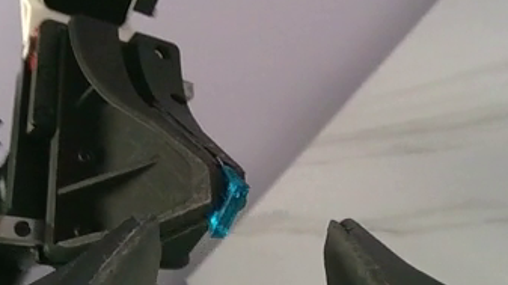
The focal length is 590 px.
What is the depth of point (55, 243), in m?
0.210
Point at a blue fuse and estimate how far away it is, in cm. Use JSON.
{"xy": [231, 204], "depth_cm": 16.7}
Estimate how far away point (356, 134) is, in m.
0.700
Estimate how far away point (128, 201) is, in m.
0.204
